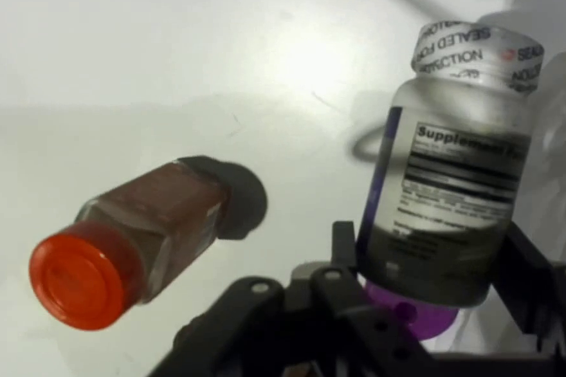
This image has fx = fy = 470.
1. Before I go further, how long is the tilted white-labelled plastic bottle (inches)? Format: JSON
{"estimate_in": 3.3}
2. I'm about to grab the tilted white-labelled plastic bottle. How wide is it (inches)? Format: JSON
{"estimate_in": 1.7}
